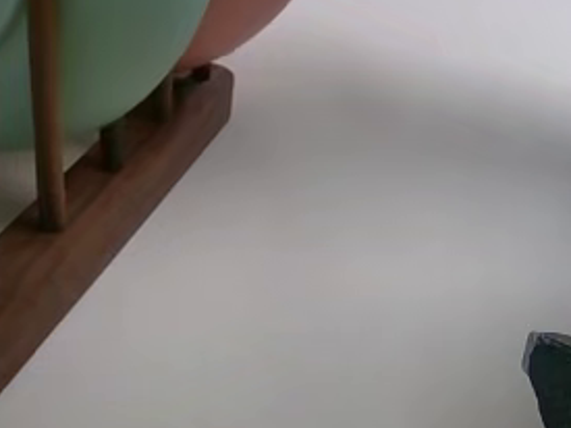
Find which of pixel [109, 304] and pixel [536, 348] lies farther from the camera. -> pixel [109, 304]
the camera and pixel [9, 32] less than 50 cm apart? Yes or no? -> Yes
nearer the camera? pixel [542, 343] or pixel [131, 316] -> pixel [542, 343]
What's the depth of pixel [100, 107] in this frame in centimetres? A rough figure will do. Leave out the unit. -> 24
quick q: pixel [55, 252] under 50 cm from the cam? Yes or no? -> Yes
